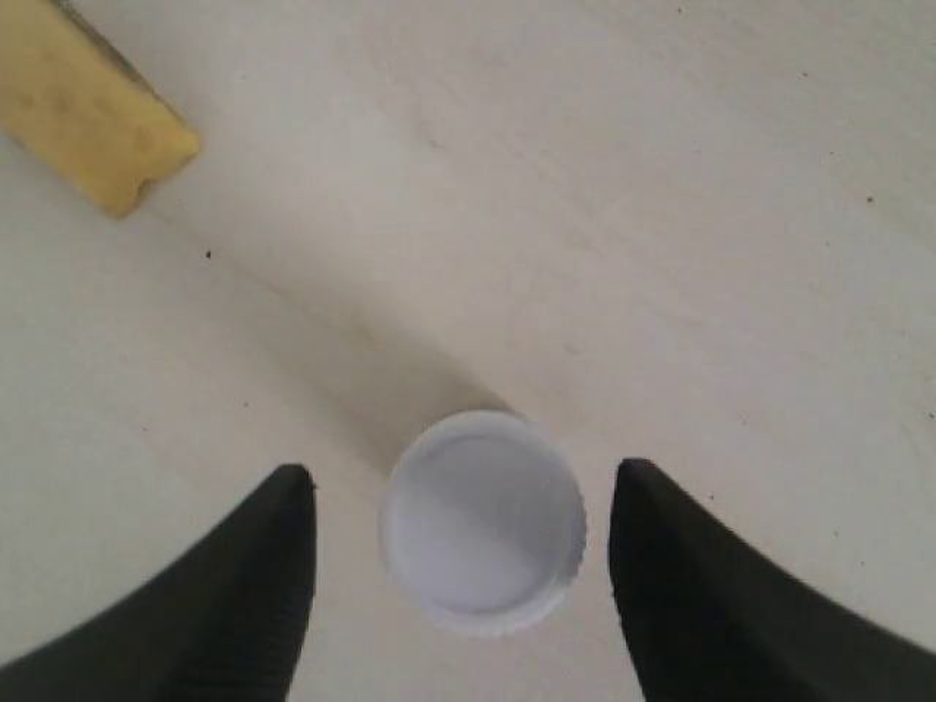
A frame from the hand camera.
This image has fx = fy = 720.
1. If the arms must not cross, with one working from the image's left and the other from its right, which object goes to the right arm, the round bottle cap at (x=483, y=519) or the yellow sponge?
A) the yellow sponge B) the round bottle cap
B)
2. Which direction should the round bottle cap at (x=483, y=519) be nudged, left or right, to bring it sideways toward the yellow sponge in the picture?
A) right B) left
B)
